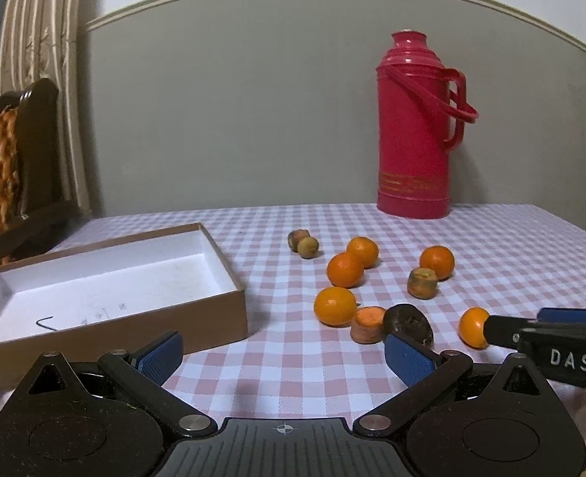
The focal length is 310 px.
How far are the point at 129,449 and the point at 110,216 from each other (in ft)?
2.627

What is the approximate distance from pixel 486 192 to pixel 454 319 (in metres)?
0.559

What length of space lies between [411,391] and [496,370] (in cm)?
3.8

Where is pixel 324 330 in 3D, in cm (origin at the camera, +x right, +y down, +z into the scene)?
(2.6, 7.6, 24.8)

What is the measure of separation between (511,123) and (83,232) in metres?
1.031

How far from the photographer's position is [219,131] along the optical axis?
25.04 inches

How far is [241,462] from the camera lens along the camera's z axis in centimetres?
4.6

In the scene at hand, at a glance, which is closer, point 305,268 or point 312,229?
point 305,268

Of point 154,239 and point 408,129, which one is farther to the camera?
point 408,129

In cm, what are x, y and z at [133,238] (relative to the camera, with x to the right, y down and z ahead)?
(-20.7, -0.2, 36.4)

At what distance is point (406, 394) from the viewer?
2.75 inches

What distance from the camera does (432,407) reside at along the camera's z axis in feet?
0.217

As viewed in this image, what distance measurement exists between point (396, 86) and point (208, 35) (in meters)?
0.420

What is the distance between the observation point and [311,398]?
178mm

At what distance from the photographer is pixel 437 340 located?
8.75 inches

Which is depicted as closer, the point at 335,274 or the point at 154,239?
the point at 335,274

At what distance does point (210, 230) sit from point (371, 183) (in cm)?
36.8

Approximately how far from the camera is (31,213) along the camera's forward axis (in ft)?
1.550

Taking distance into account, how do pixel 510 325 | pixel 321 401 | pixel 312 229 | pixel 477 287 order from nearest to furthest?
pixel 510 325 < pixel 321 401 < pixel 477 287 < pixel 312 229

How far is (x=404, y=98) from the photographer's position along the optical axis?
1.550ft

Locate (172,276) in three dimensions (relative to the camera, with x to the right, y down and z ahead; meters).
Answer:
(-0.142, 0.043, 0.342)

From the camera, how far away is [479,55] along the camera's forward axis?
0.543m

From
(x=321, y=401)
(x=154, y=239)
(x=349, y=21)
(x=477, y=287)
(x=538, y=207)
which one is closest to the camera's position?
(x=321, y=401)
